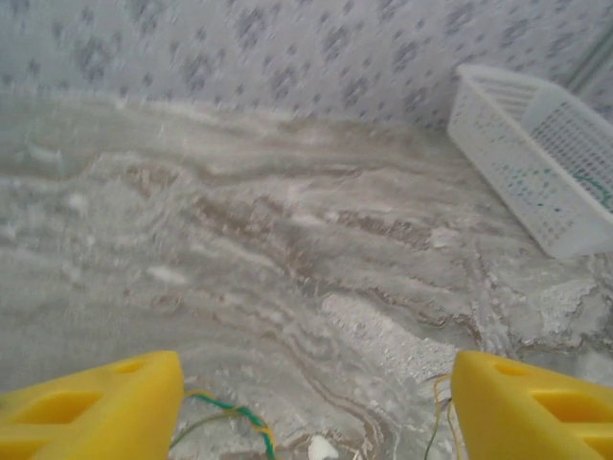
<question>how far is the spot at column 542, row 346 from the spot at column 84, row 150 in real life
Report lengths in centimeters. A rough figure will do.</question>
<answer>~51cm</answer>
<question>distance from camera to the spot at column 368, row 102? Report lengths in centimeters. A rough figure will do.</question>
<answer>~59cm</answer>
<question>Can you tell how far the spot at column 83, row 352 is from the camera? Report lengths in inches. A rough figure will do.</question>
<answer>~10in</answer>
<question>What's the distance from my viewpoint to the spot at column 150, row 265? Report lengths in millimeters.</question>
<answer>~313mm</answer>
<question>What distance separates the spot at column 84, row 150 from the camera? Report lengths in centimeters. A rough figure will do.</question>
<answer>~37cm</answer>
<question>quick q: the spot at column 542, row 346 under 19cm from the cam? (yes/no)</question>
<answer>no</answer>
